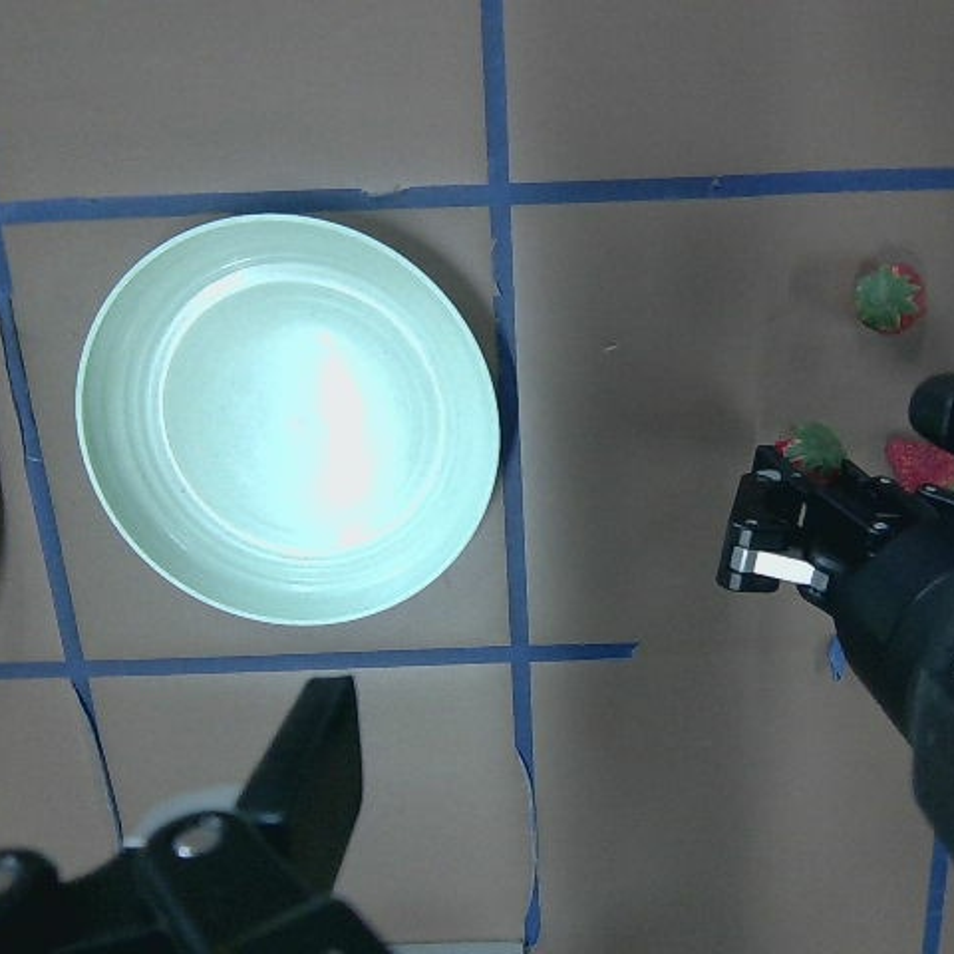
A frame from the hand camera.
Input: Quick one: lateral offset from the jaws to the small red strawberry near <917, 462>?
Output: 0.151 metres to the right
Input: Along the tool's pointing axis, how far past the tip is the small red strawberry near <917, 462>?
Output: 0.299 metres
